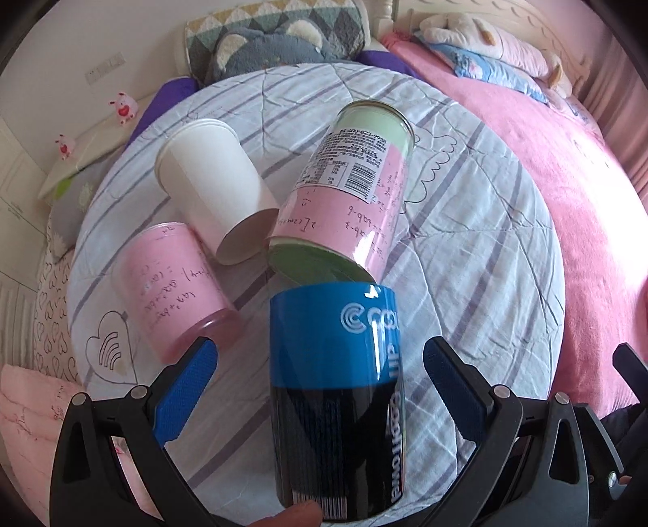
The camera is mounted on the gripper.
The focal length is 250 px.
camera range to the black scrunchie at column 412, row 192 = not in view
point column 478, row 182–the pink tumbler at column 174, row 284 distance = 25.7 cm
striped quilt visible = yes
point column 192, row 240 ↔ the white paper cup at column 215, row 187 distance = 3.4 cm
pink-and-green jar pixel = column 348, row 191
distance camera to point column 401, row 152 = 14.3 cm
